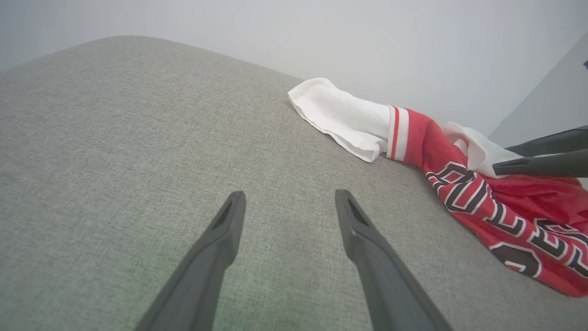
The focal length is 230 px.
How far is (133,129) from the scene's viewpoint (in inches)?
7.80

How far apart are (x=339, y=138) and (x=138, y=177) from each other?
0.19 meters

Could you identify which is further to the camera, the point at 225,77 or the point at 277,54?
the point at 277,54

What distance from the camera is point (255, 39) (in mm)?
549

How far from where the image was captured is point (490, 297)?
0.16m

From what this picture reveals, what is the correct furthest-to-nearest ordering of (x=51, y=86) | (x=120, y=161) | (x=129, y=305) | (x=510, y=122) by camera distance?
(x=510, y=122) → (x=51, y=86) → (x=120, y=161) → (x=129, y=305)

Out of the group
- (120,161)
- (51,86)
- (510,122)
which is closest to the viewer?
(120,161)

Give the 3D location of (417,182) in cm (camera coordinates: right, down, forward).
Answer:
(13.0, 2.5, 23.3)

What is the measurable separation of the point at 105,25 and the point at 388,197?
0.76 meters

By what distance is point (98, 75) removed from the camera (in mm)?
251

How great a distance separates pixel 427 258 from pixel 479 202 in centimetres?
7.3

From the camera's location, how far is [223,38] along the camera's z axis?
55.3cm

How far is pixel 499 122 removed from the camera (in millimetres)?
609

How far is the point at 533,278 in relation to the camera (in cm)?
18.5

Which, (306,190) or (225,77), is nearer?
(306,190)

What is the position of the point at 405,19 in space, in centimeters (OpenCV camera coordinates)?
(25.0, -30.8, 49.0)

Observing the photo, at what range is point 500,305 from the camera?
162 mm

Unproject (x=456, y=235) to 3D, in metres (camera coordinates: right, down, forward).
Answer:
(0.145, 0.069, 0.196)

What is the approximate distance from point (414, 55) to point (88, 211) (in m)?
0.64

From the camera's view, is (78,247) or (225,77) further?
(225,77)

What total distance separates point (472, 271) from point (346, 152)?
146 millimetres

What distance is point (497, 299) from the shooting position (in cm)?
16.5

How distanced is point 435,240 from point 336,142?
128 millimetres
